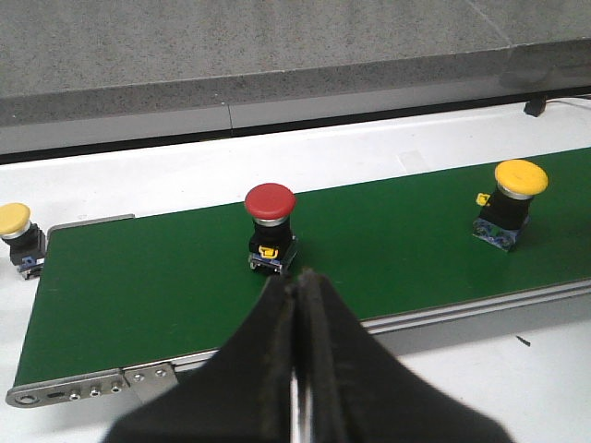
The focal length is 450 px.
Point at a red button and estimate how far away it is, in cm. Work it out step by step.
Pixel: (270, 200)
Edges: (245, 201), (295, 201)
Apparent size = 295 - 245 = 50 px
Real size ≈ 3.7 cm
Distance = focal length * real size / apparent size = 450 * 3.7 / 50 = 33.3 cm
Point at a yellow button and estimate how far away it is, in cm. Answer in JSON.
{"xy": [524, 177], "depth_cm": 35.1}
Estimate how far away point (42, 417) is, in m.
0.370
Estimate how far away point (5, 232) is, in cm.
41.6
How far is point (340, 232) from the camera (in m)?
0.409
